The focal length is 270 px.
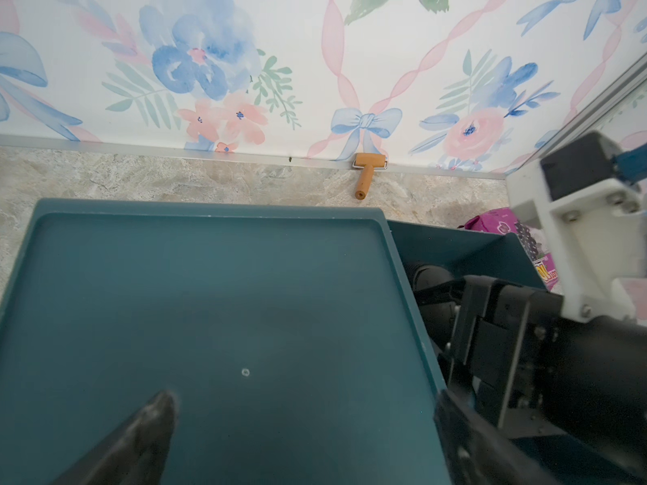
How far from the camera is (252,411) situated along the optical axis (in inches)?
4.53

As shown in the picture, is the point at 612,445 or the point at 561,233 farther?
the point at 561,233

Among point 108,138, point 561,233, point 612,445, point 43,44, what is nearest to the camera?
point 612,445

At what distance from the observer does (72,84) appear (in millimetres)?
359

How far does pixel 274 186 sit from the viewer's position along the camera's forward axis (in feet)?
1.56

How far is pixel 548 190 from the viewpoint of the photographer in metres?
0.15

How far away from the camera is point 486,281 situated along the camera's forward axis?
0.15 metres

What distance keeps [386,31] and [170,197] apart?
40.2cm

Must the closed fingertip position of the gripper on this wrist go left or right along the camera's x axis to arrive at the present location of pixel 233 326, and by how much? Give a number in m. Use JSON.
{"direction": "left", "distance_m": 0.038}

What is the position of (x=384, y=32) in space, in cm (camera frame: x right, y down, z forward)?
(9.0, -29.7, 42.1)

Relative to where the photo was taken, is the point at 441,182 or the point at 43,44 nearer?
the point at 43,44

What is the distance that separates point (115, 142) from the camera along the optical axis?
434 mm

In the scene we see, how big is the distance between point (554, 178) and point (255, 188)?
0.39 meters

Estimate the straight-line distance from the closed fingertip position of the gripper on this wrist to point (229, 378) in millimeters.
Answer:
44

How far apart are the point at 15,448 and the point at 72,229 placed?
0.08m

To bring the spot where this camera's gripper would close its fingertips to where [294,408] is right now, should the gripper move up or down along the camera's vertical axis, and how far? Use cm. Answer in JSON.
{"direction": "down", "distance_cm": 1.8}

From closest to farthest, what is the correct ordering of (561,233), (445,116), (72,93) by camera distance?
1. (561,233)
2. (72,93)
3. (445,116)

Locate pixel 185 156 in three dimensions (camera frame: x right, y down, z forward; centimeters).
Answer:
(-23.7, -13.7, 45.1)

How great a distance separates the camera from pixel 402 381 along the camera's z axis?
14.2 cm

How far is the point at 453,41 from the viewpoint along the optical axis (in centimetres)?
45.8

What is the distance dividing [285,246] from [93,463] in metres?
0.12

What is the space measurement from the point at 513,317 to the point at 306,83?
0.44m

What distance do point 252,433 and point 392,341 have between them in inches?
3.24

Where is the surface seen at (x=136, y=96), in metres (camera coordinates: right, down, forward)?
(-0.282, -0.205, 0.393)

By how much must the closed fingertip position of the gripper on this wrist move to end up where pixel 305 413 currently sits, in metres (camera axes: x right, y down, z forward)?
(-0.002, 0.021, 0.027)

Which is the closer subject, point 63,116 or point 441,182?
point 63,116

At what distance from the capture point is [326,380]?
0.13 meters
